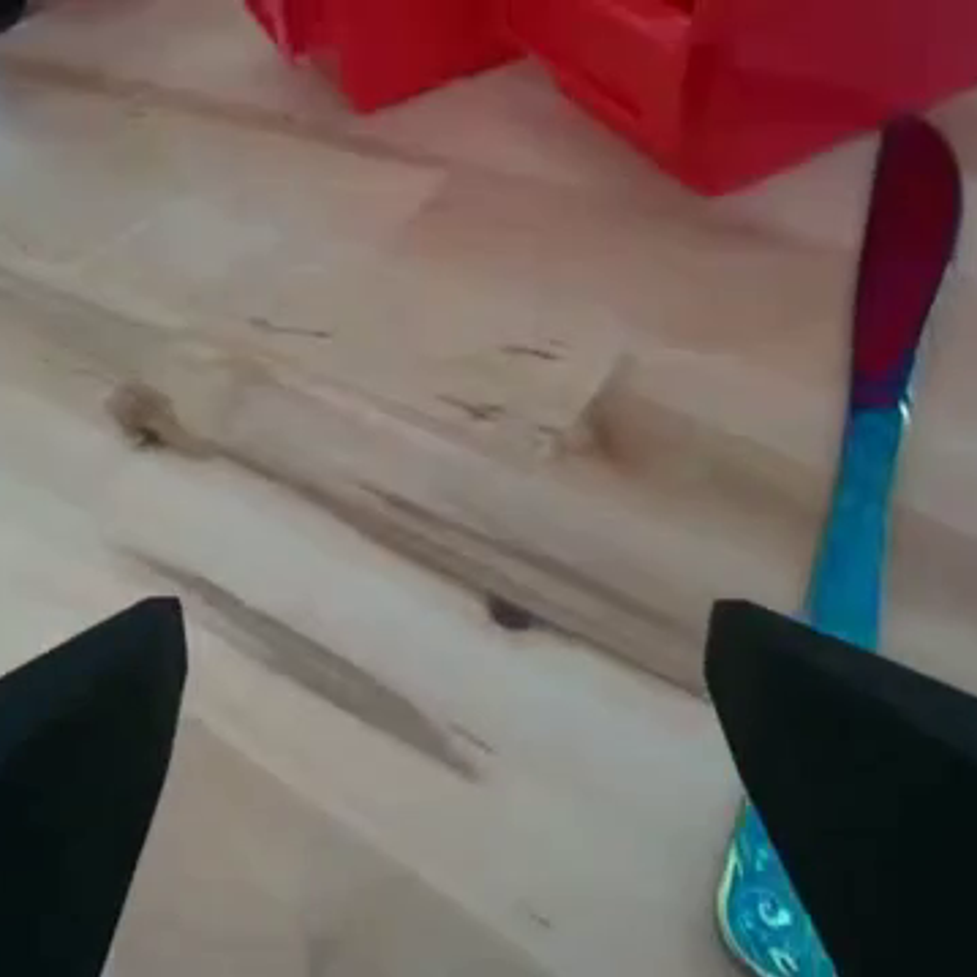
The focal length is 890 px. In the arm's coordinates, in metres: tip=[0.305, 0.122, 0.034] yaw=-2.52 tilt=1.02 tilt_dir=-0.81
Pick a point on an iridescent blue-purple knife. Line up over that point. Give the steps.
Iridescent blue-purple knife: at (771, 940)
Where the gripper would land: (498, 784)
Gap right in the image ≈ 0.038 m
Gap up in the image ≈ -0.026 m
Image right, in the arm's axes = (cos(yaw), sin(yaw)) = (cos(-2.52), sin(-2.52)) = (-0.813, -0.582)
Image up, in the arm's axes = (-sin(yaw), cos(yaw)) = (0.582, -0.813)
Move = gap right × image right + gap up × image up = 0.038 × (-0.813, -0.582) + (-0.026) × (0.582, -0.813) = (-0.046, -0.001) m
Goal = tip + move = (0.305, 0.122) + (-0.046, -0.001) = (0.259, 0.121) m
Distance to move = √((-0.046)² + (-0.001)²) = 0.046 m
Lined up before moving (within 0.02 m)? 0.046 ≥ 0.02, so no
